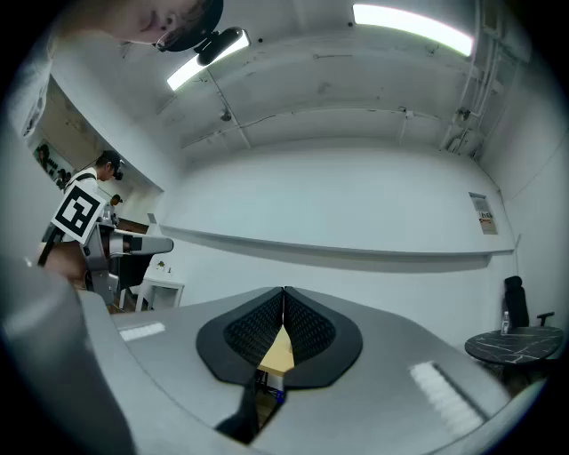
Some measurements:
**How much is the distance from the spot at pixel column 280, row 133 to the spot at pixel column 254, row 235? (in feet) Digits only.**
5.1

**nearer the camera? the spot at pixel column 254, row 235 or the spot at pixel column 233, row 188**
spot at pixel column 254, row 235

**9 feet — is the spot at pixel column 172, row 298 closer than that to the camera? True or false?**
True.

